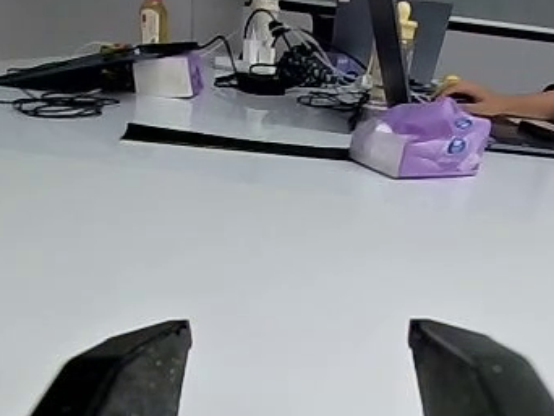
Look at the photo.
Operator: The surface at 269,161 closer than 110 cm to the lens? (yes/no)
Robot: Yes
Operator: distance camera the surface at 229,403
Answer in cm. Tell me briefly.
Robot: The surface at 229,403 appears at a camera distance of 16.7 cm.
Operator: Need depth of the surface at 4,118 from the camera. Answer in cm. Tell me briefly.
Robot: Seen from the camera, the surface at 4,118 lies at a depth of 55.5 cm.
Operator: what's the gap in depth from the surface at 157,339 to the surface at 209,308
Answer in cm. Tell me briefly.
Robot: Measured from the camera, the surface at 209,308 sits behind the surface at 157,339 by 14.3 cm.
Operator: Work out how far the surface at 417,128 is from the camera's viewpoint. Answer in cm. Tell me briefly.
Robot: The depth of the surface at 417,128 is 48.0 cm.
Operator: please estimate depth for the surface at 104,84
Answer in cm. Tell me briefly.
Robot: From the lens, the surface at 104,84 is about 78.8 cm away.
